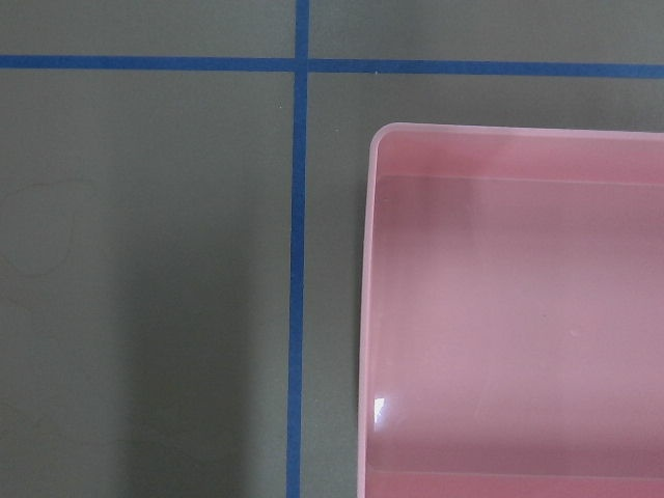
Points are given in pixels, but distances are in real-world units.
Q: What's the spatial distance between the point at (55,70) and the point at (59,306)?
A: 7.1in
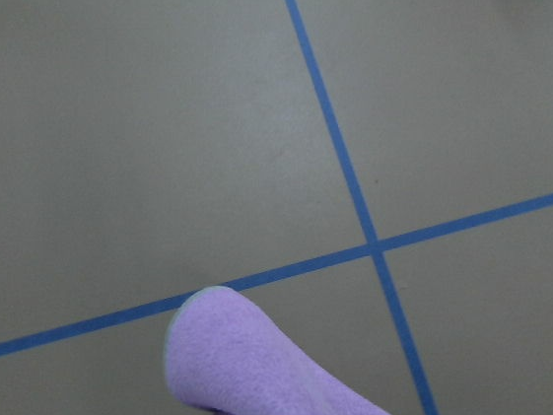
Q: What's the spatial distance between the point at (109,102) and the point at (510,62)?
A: 15.3in
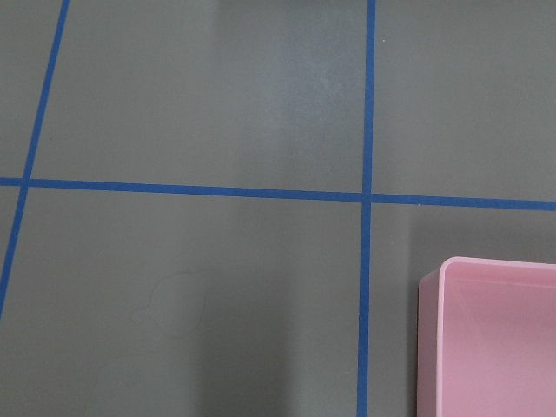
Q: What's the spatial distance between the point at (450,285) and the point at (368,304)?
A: 3.4in
